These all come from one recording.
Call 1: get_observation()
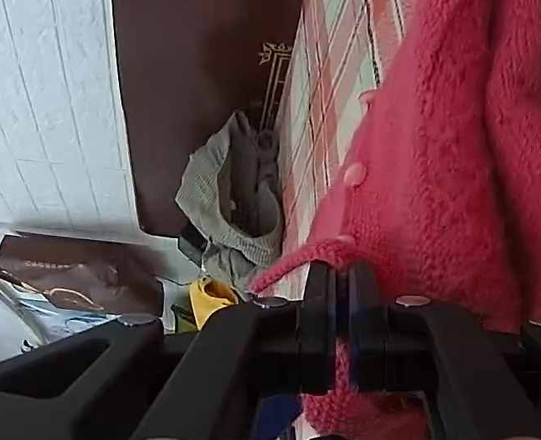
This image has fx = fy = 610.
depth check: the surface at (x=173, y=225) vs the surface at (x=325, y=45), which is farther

The surface at (x=173, y=225).

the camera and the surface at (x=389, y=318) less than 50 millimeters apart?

No.

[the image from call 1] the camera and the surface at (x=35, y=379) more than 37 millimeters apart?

Yes.

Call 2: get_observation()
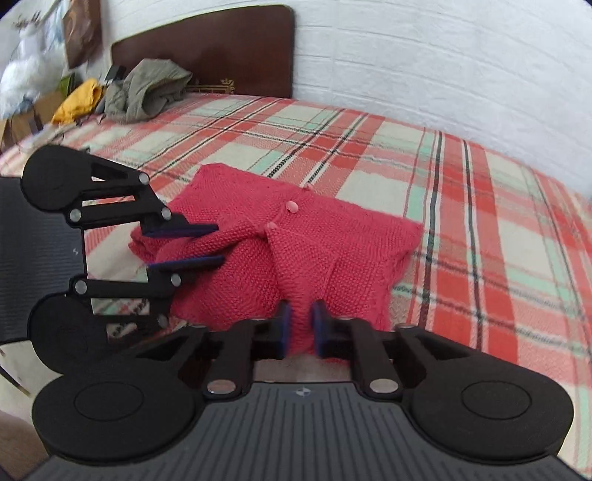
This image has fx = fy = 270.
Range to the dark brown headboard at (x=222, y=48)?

608 millimeters.

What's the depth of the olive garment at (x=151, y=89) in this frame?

547 millimeters.

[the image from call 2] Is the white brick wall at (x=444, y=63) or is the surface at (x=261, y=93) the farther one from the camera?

The surface at (x=261, y=93).

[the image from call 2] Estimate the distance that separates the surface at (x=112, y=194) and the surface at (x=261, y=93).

610 millimeters.

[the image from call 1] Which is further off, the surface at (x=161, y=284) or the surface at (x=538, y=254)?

The surface at (x=161, y=284).

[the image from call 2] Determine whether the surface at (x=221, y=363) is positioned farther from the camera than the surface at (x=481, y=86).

No.

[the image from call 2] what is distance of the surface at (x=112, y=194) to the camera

143 millimeters.

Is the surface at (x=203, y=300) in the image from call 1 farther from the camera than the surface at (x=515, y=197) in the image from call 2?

Yes.

